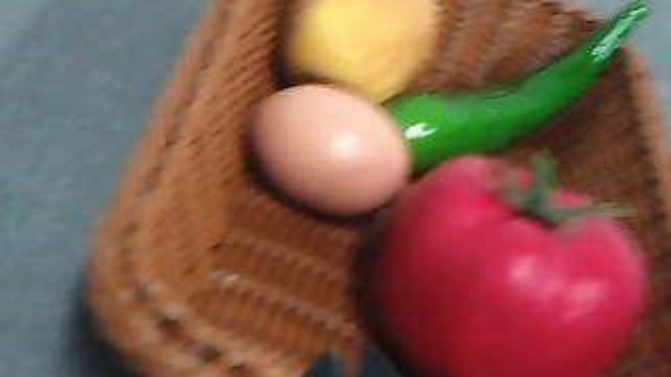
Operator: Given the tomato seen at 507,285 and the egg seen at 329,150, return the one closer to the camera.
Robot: The tomato.
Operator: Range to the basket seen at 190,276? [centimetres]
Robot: Roughly 30.2 centimetres.
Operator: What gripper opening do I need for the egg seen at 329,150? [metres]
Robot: Roughly 0.057 metres.
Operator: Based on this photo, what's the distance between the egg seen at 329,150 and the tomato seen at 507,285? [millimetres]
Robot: Roughly 88 millimetres.
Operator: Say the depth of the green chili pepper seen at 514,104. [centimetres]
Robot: Roughly 41.6 centimetres.
